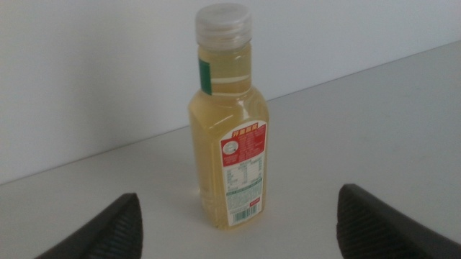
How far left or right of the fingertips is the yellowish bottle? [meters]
left: 0.006 metres

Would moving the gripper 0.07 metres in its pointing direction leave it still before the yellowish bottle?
yes

